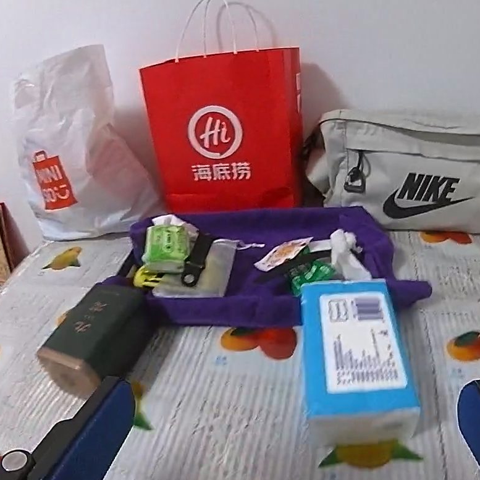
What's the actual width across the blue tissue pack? around 8.9 cm
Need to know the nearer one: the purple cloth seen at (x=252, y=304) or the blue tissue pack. the blue tissue pack
